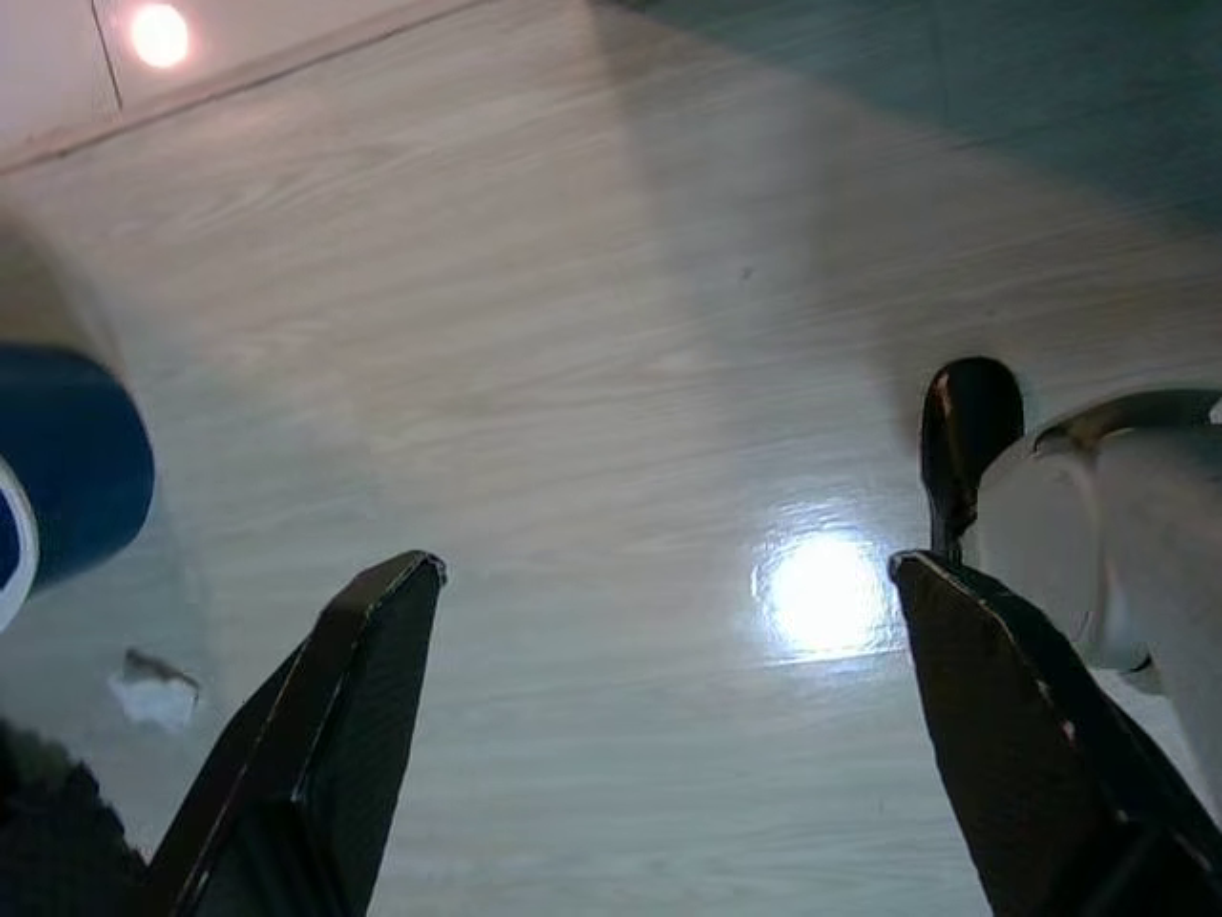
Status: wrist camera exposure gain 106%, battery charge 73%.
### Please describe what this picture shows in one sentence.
The picture shows a pale, wood-patterned surface seen past two dark gripper jaws, with a blue rounded object at the left, a small whitish scrap near it, and a white object beside a dark, rounded item at the right.

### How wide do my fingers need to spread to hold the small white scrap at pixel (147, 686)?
86 mm

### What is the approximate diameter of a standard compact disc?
A standard compact disc is approximately 12 centimetres in diameter.

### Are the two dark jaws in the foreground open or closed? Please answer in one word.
Open

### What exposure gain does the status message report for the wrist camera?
An exposure gain of 106%.

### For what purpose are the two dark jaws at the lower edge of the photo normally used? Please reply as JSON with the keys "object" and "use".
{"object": "gripper jaws", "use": "grasping and holding items"}

